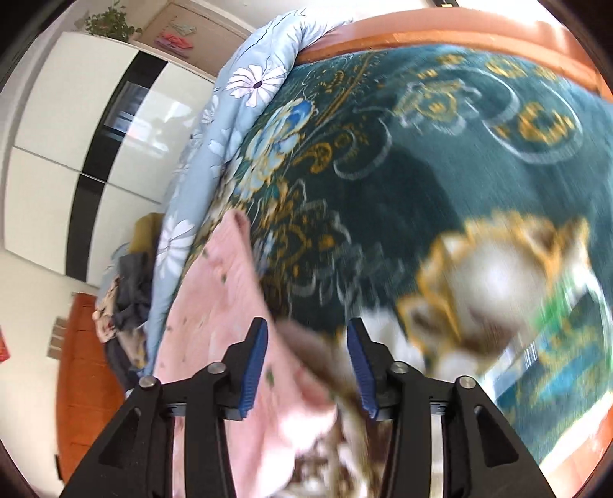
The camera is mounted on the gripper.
I'm trying to figure out if the surface at [325, 394] or the surface at [218, 105] is closer to the camera. Which?
(A) the surface at [218, 105]
(B) the surface at [325, 394]

(B) the surface at [325, 394]

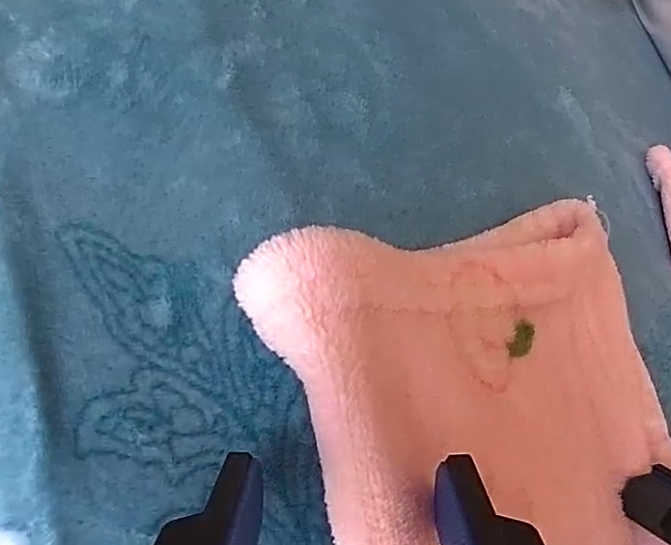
I'm trying to figure out if the surface at [239, 157] or the surface at [6, 270] is closer to the camera. Which?
(A) the surface at [239, 157]
(B) the surface at [6, 270]

(B) the surface at [6, 270]

